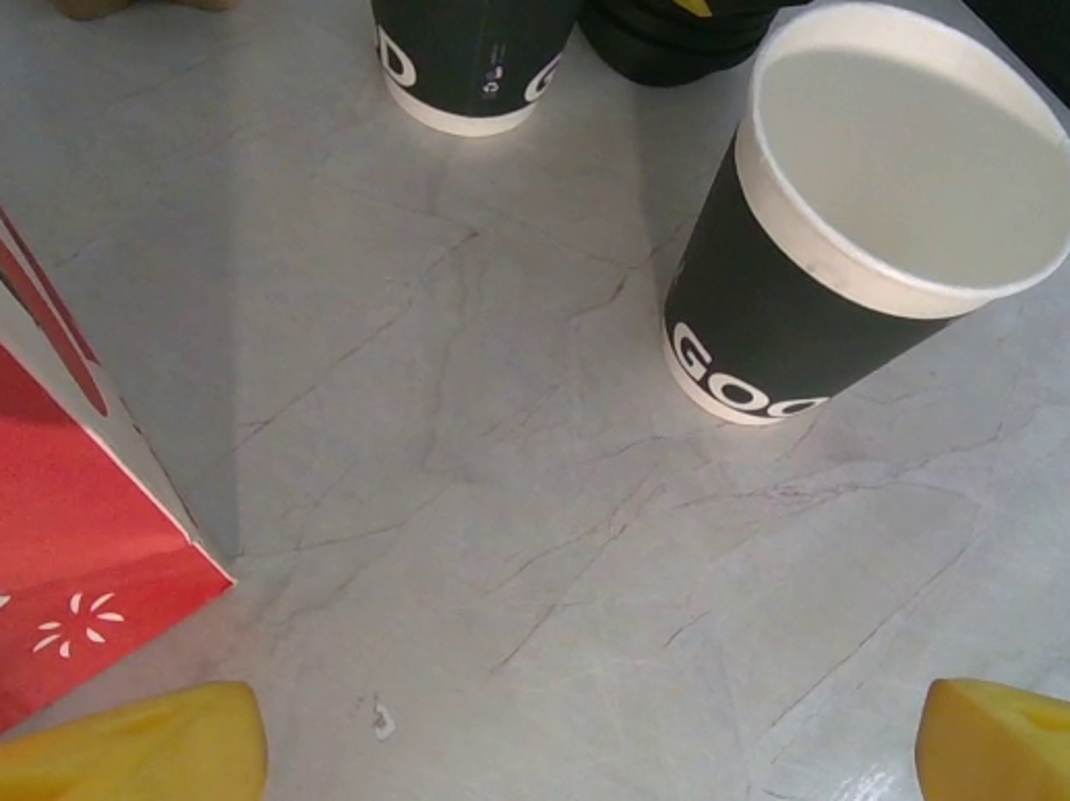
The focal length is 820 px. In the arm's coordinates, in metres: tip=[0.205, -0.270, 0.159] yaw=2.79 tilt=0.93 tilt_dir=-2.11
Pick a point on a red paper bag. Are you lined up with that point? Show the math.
Red paper bag: at (69, 555)
Where the gripper would land, going straight down: (457, 777)
Error right in the picture ≈ -0.085 m
Error up in the picture ≈ 0.036 m
Picture right, in the arm's axes = (cos(yaw), sin(yaw)) = (cos(2.79), sin(2.79)) = (-0.939, 0.344)
Picture up, in the arm's axes = (-sin(yaw), cos(yaw)) = (-0.344, -0.939)
Move = error right · picture right + error up · picture up = -0.085 · (-0.939, 0.344) + 0.036 · (-0.344, -0.939) = (0.067, -0.063) m
New position = tip + move = (0.205, -0.270) + (0.067, -0.063) = (0.272, -0.333) m
Distance to move = √(0.067² + (-0.063)²) = 0.092 m
Lined up (within 0.02 m)? 0.092 ≥ 0.02, so no
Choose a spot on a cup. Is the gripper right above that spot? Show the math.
Cup: at (897, 189)
Where the gripper would land, going straight down: (457, 777)
Error right in the picture ≈ 0.101 m
Error up in the picture ≈ 0.143 m
Picture right, in the arm's axes = (cos(yaw), sin(yaw)) = (cos(2.79), sin(2.79)) = (-0.939, 0.344)
Picture up, in the arm's axes = (-sin(yaw), cos(yaw)) = (-0.344, -0.939)
Move = error right · picture right + error up · picture up = 0.101 · (-0.939, 0.344) + 0.143 · (-0.344, -0.939) = (-0.144, -0.100) m
New position = tip + move = (0.205, -0.270) + (-0.144, -0.100) = (0.061, -0.370) m
Distance to move = √((-0.144)² + (-0.100)²) = 0.175 m
Lined up (within 0.02 m)? 0.175 ≥ 0.02, so no
